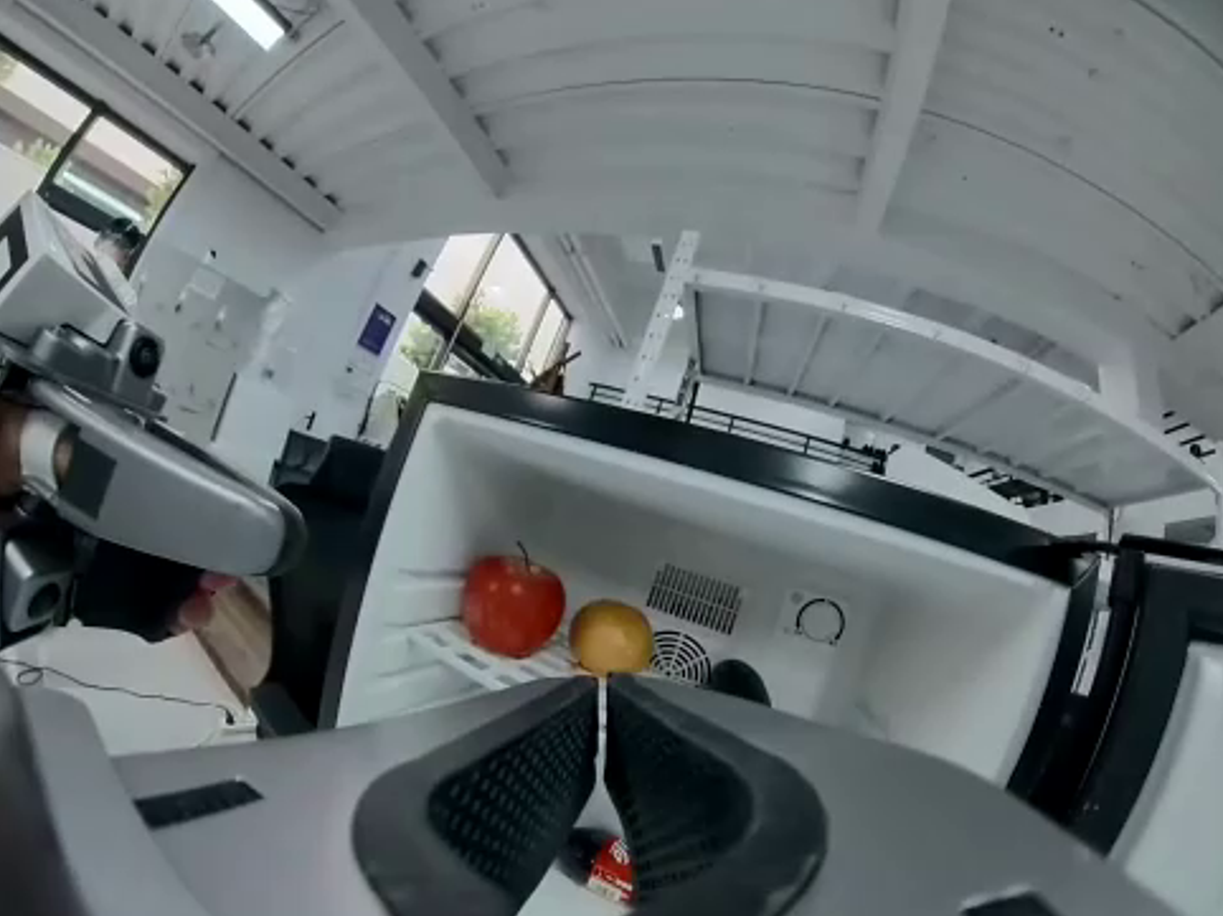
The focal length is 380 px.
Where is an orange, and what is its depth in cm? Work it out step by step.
Position in the image: (610, 638)
Edge pixels: (569, 638), (653, 638)
Span in the image = 653 - 569 = 84 px
True span ≈ 6.3 cm
Depth = focal length × true span / span in the image = 380 × 6.3 / 84 = 28.5 cm
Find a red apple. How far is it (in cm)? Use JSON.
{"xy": [511, 602], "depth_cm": 25.8}
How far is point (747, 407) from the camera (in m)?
5.190
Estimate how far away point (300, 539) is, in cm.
10.8
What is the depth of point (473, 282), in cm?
427.8
